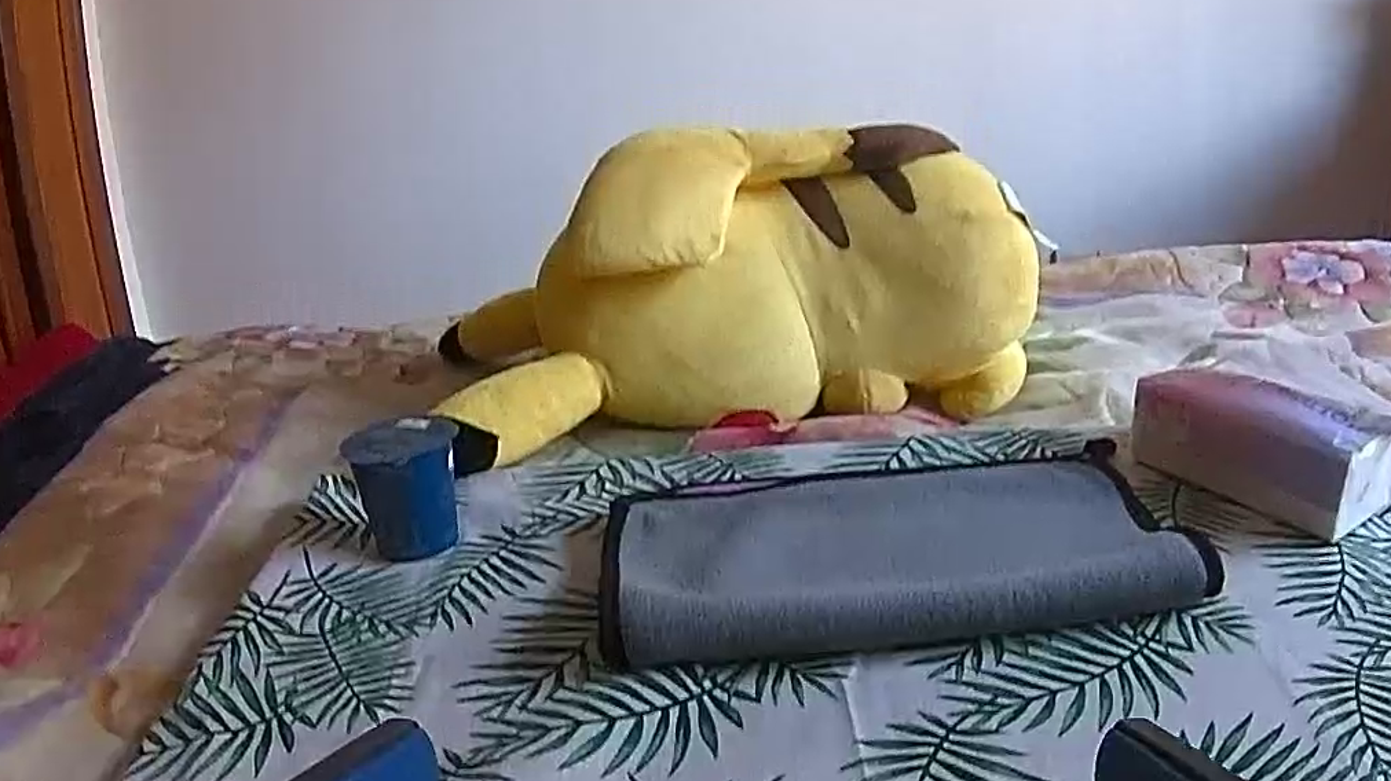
[request] After a 90-degree clockwise rotation of the image, is the blue cup positioned below or above the tissue pack?
[reply] above
[request] If this photo were printed on thin paper and viewed from the back against a light, which side would the blue cup be on, right or left?
[reply] right
[request] Suppose the picture is spun 180°: on which side of the tissue pack does the yellow plush toy land, left or right?
[reply] right
[request] Would the claim that the tissue pack is larger than the yellow plush toy be incorrect for the real objects?
[reply] yes
[request] Reading the picture as a north-up map, is the blue cup further south than the yellow plush toy?
[reply] yes
[request] With only a small cloth at hand, which would be easier to cover completely, the blue cup or the yellow plush toy?
[reply] the blue cup
